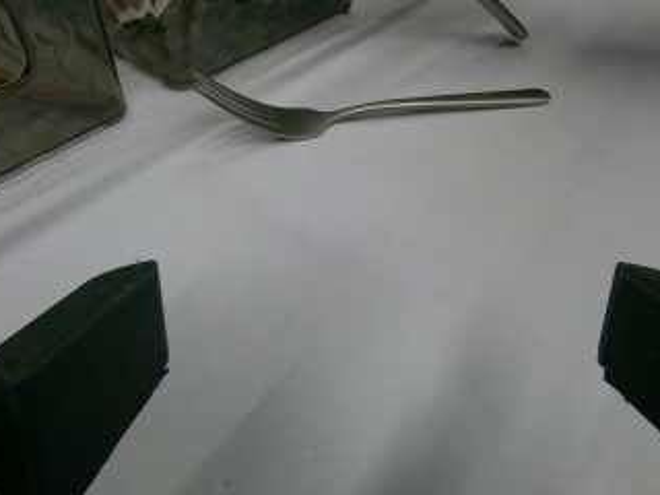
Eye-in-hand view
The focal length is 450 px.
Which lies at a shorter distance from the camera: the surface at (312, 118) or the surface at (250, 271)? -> The surface at (250, 271) sits closer.
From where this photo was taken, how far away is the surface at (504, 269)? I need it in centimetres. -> Estimated at 16.7 centimetres.
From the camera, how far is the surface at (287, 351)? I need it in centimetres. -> About 13.8 centimetres from the camera.
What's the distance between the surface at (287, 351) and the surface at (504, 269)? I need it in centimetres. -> Somewhere around 8.7 centimetres.
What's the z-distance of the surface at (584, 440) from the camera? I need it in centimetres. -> Close to 12.9 centimetres.
